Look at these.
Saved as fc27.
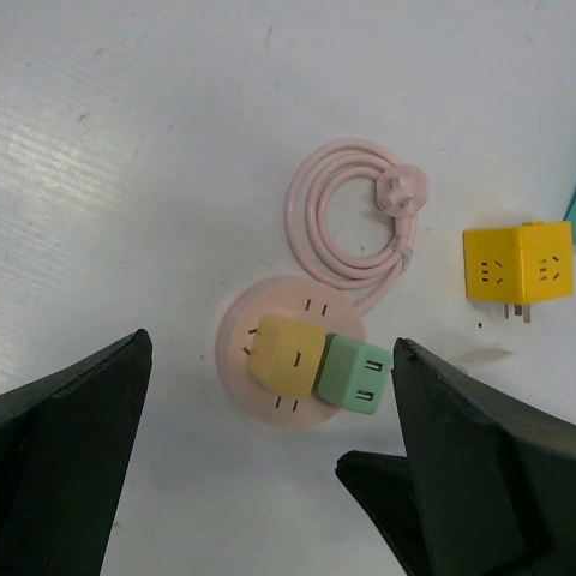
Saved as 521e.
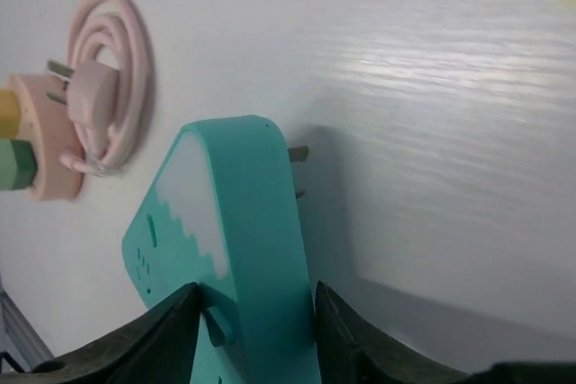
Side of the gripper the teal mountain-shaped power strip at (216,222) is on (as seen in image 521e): left
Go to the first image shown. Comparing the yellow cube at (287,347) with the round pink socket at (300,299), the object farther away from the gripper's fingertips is the round pink socket.
